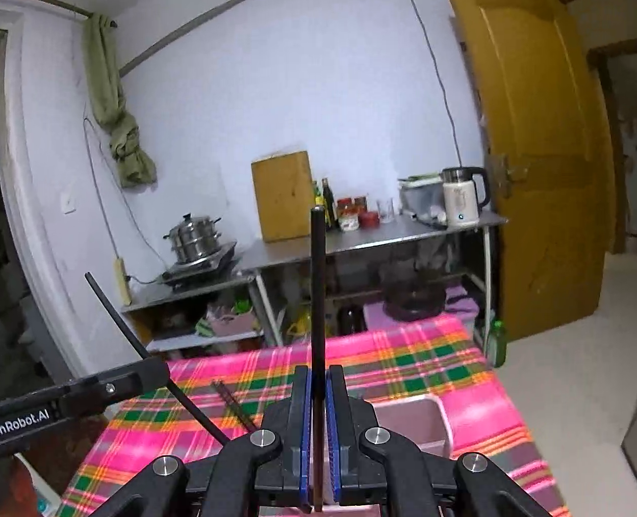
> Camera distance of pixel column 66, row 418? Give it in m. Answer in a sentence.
It's about 0.09 meters away.
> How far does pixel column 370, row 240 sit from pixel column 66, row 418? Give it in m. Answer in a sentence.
They're about 1.27 meters apart.
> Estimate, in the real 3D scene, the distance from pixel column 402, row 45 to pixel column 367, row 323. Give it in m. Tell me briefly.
Roughly 1.51 meters in a straight line.
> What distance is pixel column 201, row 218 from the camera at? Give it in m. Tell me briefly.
Close to 1.44 meters.
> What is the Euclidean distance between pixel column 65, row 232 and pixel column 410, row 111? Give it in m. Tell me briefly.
Around 1.79 meters, point to point.
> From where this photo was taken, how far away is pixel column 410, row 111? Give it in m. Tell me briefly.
1.50 meters or so.
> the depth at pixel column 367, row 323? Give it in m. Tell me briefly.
1.44 meters, roughly.
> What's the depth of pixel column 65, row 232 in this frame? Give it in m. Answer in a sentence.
It's roughly 1.06 meters from the lens.
